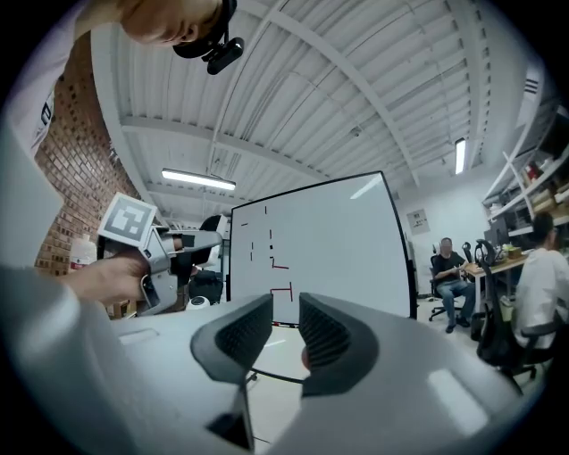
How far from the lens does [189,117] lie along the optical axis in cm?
119.9

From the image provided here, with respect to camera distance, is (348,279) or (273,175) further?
(273,175)

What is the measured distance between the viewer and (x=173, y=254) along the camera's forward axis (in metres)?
0.16

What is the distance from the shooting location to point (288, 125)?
153.8cm

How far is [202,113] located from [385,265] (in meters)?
2.31

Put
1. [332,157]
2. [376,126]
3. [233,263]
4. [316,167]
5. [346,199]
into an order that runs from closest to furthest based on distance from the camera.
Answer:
[346,199], [233,263], [376,126], [332,157], [316,167]

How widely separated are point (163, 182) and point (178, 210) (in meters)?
1.45

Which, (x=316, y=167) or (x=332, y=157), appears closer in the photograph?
(x=332, y=157)

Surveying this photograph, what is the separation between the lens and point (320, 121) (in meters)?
1.49

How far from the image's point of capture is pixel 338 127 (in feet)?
5.09

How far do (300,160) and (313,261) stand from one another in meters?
2.01

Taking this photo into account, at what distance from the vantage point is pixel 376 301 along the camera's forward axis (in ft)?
1.89

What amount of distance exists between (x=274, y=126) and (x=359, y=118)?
1167mm

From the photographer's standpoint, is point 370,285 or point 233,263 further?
point 233,263

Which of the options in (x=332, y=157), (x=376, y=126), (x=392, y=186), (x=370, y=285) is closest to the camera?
(x=370, y=285)

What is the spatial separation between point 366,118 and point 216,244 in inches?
89.55

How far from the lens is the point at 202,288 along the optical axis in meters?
1.74

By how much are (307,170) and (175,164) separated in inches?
95.27

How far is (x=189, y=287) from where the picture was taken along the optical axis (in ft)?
5.55

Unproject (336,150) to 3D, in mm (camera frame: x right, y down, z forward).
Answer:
(865, -1292, 1986)

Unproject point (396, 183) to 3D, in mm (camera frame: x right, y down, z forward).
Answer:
(2951, -1168, 2862)

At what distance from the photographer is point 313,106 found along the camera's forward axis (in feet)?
4.20

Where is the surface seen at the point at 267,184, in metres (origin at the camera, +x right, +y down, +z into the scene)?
(-0.373, -0.952, 2.863)
